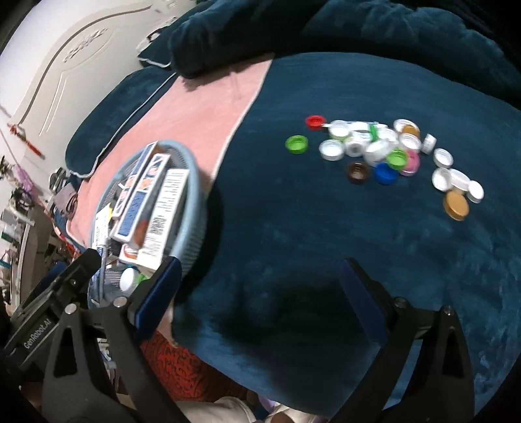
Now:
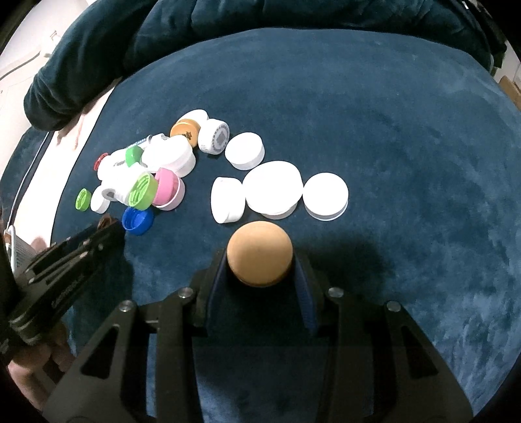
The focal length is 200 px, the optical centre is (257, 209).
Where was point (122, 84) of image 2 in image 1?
[285, 60]
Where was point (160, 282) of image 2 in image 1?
[406, 216]
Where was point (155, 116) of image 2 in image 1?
[360, 106]
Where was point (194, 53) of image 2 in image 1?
[365, 63]
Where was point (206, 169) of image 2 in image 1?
[424, 161]
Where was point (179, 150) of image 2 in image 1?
[417, 144]
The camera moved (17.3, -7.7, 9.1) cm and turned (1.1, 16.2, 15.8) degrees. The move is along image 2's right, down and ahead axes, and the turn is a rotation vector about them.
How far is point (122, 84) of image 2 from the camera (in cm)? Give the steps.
In image 1: (285, 60)
Lens distortion: too large to triangulate
Depth by eye ≈ 33.3 cm
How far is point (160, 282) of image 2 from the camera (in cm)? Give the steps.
In image 1: (406, 216)
Lens distortion: too large to triangulate
Depth by eye ≈ 12.1 cm
